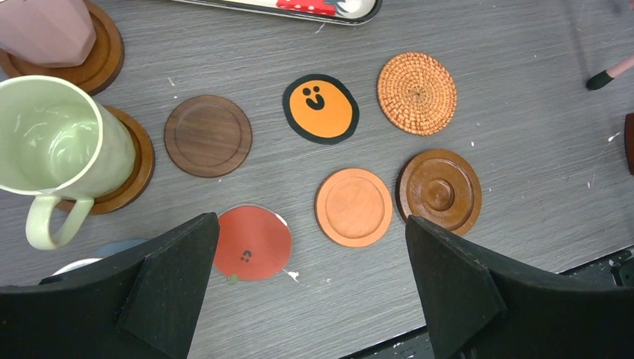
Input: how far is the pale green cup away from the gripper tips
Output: 28.7 centimeters
